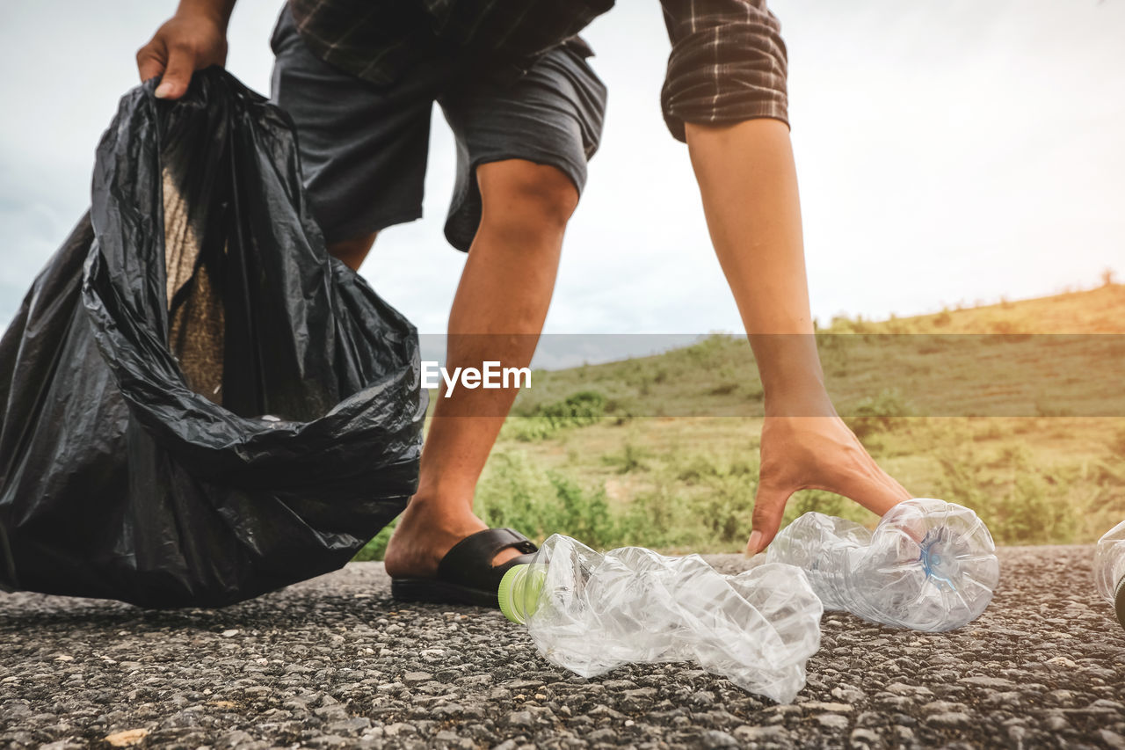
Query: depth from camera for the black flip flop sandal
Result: 80.4 cm.
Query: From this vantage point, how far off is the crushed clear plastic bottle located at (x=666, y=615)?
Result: 55.4 cm.
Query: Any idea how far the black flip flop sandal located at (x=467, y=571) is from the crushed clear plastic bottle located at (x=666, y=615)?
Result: 29.2 cm.
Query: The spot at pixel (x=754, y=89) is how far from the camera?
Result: 73.0 cm.
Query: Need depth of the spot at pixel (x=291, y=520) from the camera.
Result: 70.1 cm.
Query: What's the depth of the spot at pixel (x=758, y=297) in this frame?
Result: 70.8 cm.
